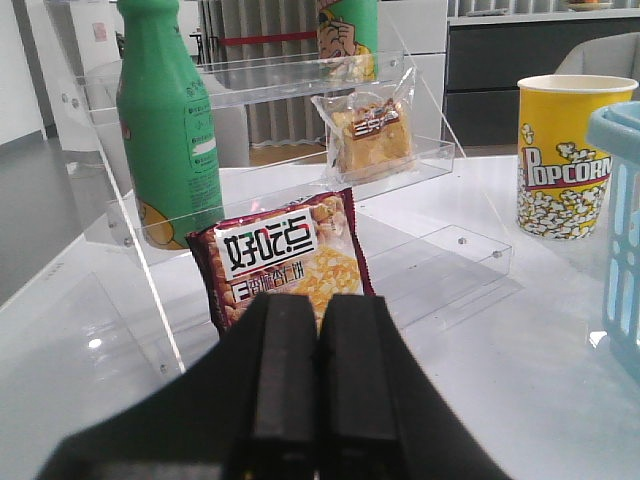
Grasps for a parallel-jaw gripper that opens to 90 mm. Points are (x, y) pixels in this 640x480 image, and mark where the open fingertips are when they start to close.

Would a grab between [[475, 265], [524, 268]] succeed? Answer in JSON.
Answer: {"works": true}

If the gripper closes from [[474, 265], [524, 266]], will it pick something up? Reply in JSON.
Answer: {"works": true}

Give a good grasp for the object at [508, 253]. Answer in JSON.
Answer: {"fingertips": [[480, 265], [519, 266]]}

